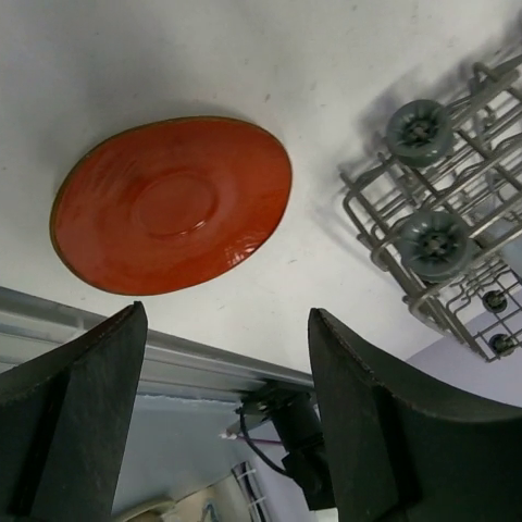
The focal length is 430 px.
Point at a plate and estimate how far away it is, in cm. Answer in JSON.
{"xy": [173, 200], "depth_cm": 21.0}
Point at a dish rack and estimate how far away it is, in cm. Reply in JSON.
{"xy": [504, 152], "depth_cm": 20.1}
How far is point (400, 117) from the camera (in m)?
0.212
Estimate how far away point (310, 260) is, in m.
0.334
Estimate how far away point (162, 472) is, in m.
0.663
